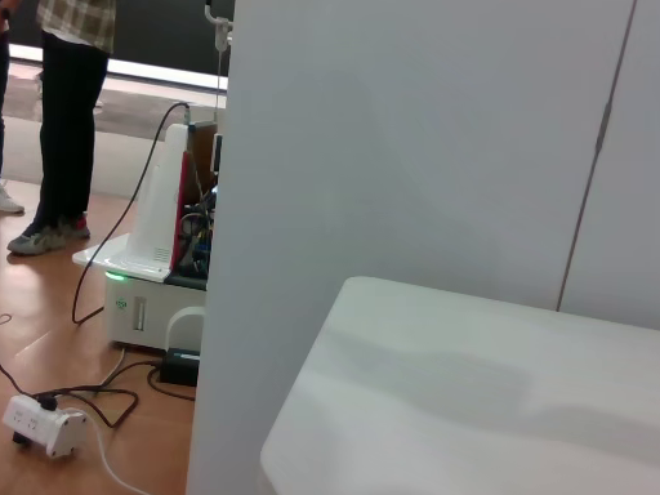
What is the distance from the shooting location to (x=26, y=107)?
13.111 ft

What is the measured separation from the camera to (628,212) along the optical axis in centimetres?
72.4

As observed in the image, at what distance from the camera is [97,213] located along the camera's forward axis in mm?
3299

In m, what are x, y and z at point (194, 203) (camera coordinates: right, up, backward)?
(-0.373, 0.122, -2.138)

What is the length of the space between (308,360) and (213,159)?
167.3cm

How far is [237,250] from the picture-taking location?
2.740 feet

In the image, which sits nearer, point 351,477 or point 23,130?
point 351,477

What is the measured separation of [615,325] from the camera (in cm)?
72.6

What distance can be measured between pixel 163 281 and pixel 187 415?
1.251ft

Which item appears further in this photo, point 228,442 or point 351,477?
point 228,442

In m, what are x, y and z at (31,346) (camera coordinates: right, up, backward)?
(-0.801, -0.265, -2.098)

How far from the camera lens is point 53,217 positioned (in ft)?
9.201

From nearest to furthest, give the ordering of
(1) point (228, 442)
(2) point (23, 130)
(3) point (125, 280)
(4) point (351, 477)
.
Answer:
(4) point (351, 477), (1) point (228, 442), (3) point (125, 280), (2) point (23, 130)

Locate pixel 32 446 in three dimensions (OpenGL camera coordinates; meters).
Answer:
(-0.633, -0.425, -1.664)

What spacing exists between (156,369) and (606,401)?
1672 millimetres

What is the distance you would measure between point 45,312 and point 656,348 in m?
1.980

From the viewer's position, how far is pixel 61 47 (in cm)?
253.4

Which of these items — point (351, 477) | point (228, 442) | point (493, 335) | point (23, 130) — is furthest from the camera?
point (23, 130)

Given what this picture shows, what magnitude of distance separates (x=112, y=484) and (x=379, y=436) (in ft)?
4.191

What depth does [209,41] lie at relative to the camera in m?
4.768

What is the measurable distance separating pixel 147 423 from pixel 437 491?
1.511 m

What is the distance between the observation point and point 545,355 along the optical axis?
633 millimetres
